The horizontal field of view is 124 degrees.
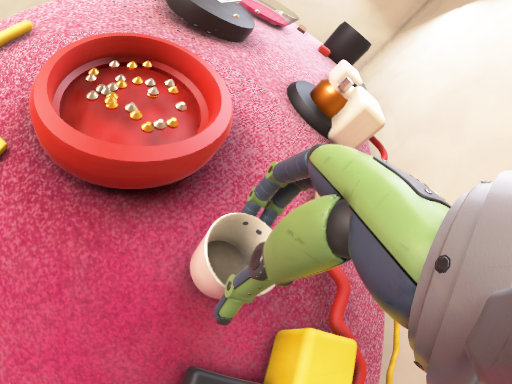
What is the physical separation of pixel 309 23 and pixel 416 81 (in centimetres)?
146.8

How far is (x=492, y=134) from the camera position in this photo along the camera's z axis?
2.004ft

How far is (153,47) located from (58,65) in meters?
0.16

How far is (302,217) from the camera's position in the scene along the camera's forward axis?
3.45 inches

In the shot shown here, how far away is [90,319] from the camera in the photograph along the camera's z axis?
0.482 feet

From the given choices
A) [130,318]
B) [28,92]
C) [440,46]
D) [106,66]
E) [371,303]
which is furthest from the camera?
[440,46]

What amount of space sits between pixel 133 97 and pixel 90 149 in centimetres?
15.0

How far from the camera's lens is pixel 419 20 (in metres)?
1.52

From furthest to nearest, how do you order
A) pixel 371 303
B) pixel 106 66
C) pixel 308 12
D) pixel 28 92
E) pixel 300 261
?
pixel 308 12 → pixel 371 303 → pixel 106 66 → pixel 28 92 → pixel 300 261

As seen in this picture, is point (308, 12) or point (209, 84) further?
point (308, 12)

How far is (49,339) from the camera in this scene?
0.378 ft

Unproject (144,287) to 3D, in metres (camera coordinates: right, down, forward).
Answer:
(-0.103, 0.088, 0.189)

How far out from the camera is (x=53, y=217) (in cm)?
16.8

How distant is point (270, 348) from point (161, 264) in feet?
0.48

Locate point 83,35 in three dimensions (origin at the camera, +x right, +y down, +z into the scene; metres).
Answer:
(-0.327, -0.296, 0.293)

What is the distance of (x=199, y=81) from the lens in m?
0.33

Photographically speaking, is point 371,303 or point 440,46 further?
point 440,46

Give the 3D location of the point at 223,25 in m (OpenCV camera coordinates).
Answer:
(-0.081, -0.413, 0.483)

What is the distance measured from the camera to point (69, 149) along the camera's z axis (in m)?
0.16

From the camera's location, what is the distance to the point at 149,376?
0.481ft

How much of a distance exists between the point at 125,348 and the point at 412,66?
2.13 metres

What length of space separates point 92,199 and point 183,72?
0.25 m
